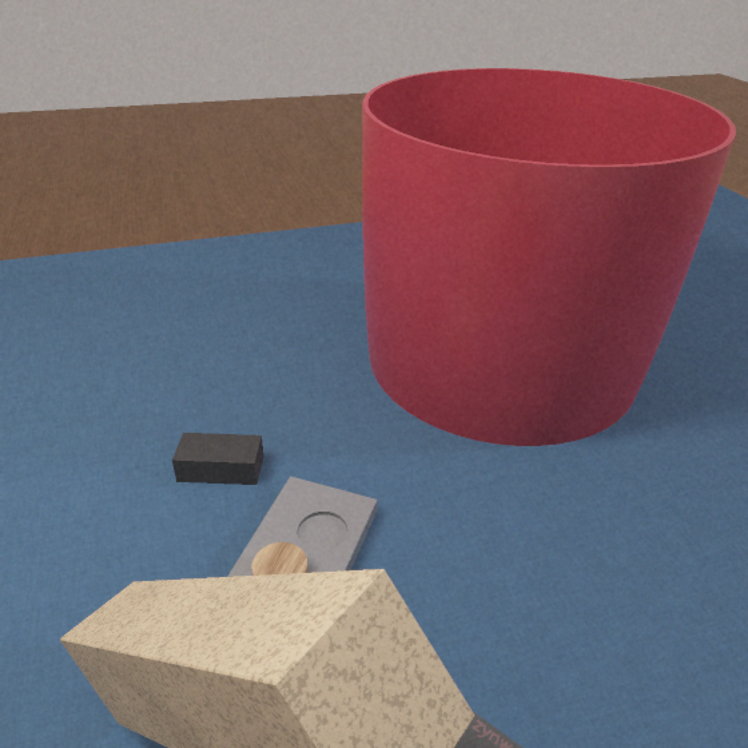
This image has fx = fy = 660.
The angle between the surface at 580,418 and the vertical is 5°.
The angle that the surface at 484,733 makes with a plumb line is 90°.
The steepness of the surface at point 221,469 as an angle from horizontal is 89°.
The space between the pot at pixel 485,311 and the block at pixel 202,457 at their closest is 11.0 centimeters.
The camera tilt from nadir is 54°.
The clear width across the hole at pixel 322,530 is 3.0 centimeters.
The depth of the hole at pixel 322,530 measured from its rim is 0.3 centimeters.
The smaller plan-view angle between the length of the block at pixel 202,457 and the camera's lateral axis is 2°.
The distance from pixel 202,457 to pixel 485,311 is 20.4 centimeters.
